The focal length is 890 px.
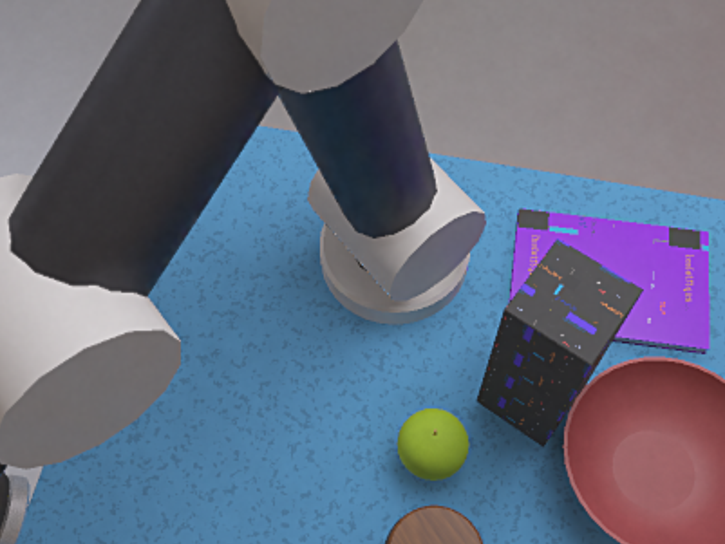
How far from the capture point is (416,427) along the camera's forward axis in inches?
29.37

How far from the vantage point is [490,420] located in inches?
31.60

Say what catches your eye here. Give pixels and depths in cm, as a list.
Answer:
- bowl (671, 459): 77.9 cm

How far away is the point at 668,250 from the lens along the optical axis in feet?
2.839

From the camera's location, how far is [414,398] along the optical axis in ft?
2.667

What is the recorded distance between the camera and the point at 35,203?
44.7 centimetres

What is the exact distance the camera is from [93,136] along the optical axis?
1.434 ft

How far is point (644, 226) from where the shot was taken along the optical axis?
87.8 cm

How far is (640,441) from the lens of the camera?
2.583 feet
